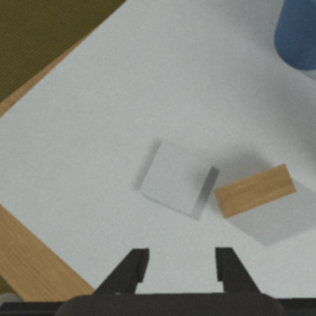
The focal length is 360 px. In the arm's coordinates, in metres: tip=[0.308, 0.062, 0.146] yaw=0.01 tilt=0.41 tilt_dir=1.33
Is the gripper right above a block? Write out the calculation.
Block: at (254, 191)
Going straight down, the gripper lands at: (175, 244)
Gap right in the image ≈ 0.059 m
Gap up in the image ≈ 0.039 m
Image right, in the arm's axes = (cos(yaw), sin(yaw)) = (cos(0.01), sin(0.01)) = (1.000, 0.010)
Image up, in the arm's axes = (-sin(yaw), cos(yaw)) = (-0.010, 1.000)
Move = gap right × image right + gap up × image up = 0.059 × (1.000, 0.010) + 0.039 × (-0.010, 1.000) = (0.059, 0.040) m
New position = tip + move = (0.308, 0.062) + (0.059, 0.040) = (0.367, 0.102) m
Distance to move = √(0.059² + 0.040²) = 0.071 m
Lined up (within 0.02 m)? 0.071 ≥ 0.02, so no
